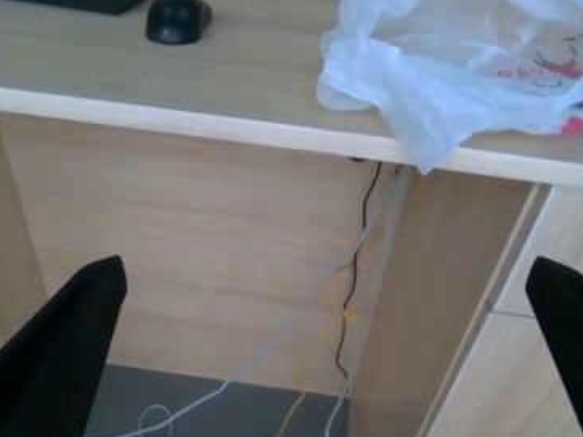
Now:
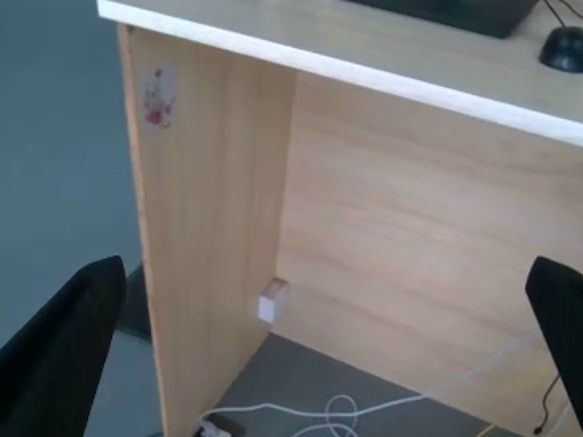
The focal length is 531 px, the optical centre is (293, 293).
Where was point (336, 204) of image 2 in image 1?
[81, 212]
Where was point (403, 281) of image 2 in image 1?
[178, 277]
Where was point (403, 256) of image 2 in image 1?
[169, 251]
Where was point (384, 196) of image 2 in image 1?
[127, 194]
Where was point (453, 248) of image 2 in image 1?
[213, 234]
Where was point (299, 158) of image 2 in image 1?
[23, 169]
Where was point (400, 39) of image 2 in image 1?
out of view
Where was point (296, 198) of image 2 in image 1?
[37, 213]
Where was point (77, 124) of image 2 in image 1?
out of view
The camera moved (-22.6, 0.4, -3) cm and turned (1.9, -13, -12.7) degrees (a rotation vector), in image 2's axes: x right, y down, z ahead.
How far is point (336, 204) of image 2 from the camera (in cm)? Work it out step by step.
Same point in image 1: (81, 212)
Lens distortion: small
With the camera's turn undone = (81, 212) rotated by (-1.9, 13, 12.7) degrees = (230, 205)
Parallax in x = 230 - 336 = -106 px
Pixels from centre = 230 - 293 = -63 px
Depth = (focal length * move right - pixels from centre * move ahead) / parallax = (531 * (-22.6) - (-63) * (-3)) / (-106) = (-12000.6 - 189) / (-106) = -12189.6 / (-106) = 115.0 cm
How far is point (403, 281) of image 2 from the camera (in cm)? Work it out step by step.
Same point in image 1: (178, 277)
Lens distortion: small
With the camera's turn undone = (178, 277) rotated by (-1.9, 13, 12.7) degrees = (304, 284)
Parallax in x = 304 - 403 = -99 px
Pixels from centre = 304 - 293 = 11 px
Depth = (focal length * move right - pixels from centre * move ahead) / parallax = (531 * (-22.6) - 11 * (-3)) / (-99) = (-12000.6 - (-33)) / (-99) = -11967.6 / (-99) = 120.9 cm
